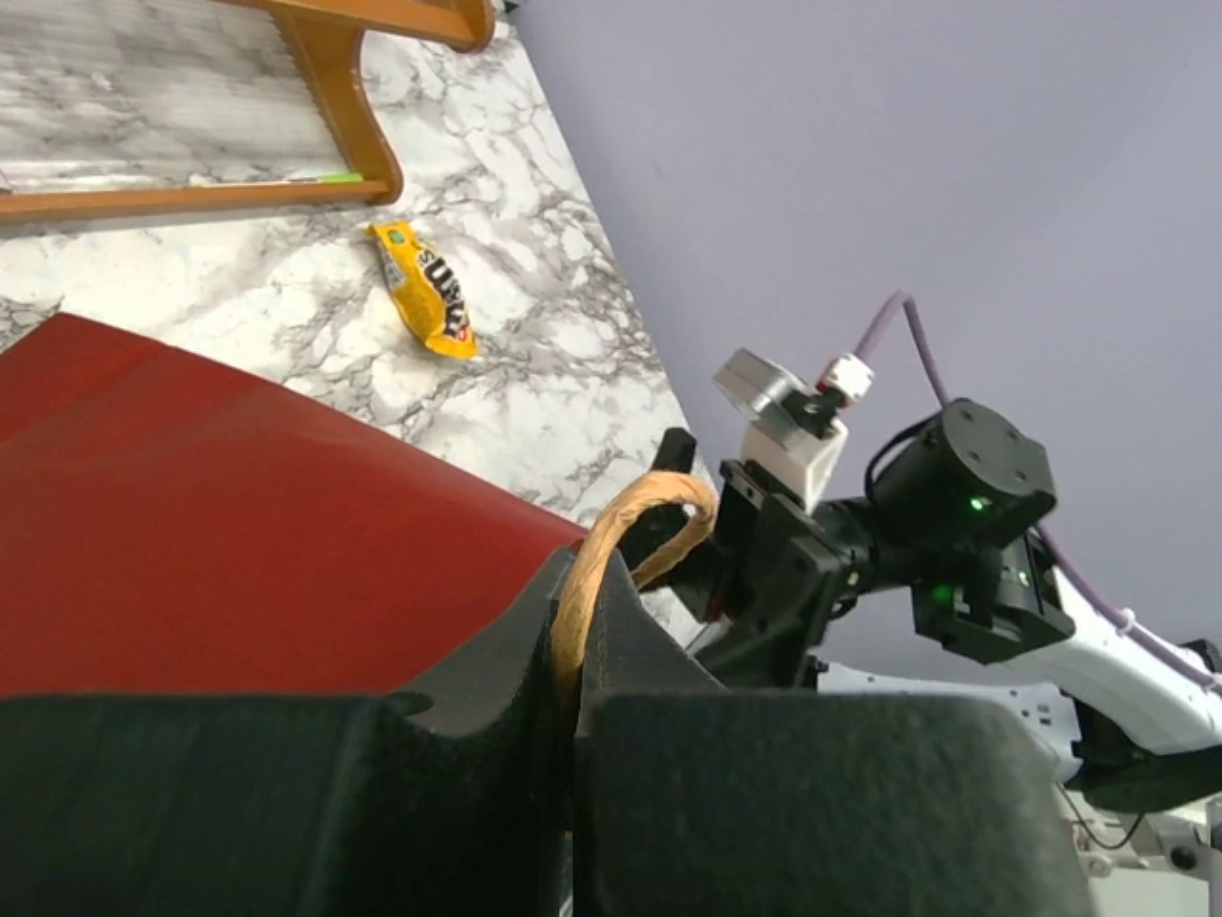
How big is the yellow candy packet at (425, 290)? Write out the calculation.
Physical size ≈ 11.3 cm
Edge pixels: (399, 222), (450, 356)
Size in pixels = √((450 − 399)² + (356 − 222)²) = 143 px
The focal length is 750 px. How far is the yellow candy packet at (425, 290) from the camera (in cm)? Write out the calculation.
Distance from the camera = focal length × physical size ÷ size in pixels = 750 × 11.3 ÷ 143 = 59.3 cm
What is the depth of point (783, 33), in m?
0.765
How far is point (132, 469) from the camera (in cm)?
26.1
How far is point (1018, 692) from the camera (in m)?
0.582
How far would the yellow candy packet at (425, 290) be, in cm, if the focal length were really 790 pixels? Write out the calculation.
Distance from the camera = focal length × physical size ÷ size in pixels = 790 × 11.3 ÷ 143 = 62.4 cm
